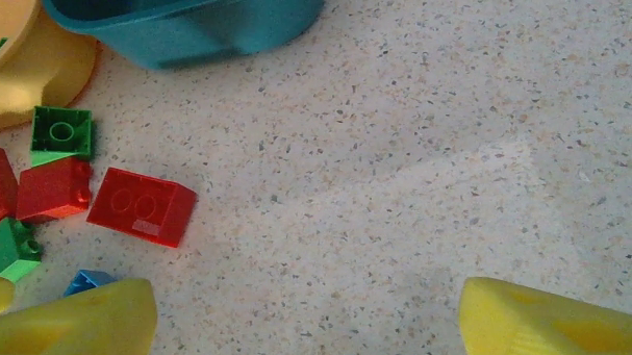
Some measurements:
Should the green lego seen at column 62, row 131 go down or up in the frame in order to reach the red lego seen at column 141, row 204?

down

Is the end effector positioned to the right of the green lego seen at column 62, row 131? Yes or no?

Yes

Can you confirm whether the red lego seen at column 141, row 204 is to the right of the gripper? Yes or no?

No

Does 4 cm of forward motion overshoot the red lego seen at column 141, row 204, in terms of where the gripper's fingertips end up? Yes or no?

No

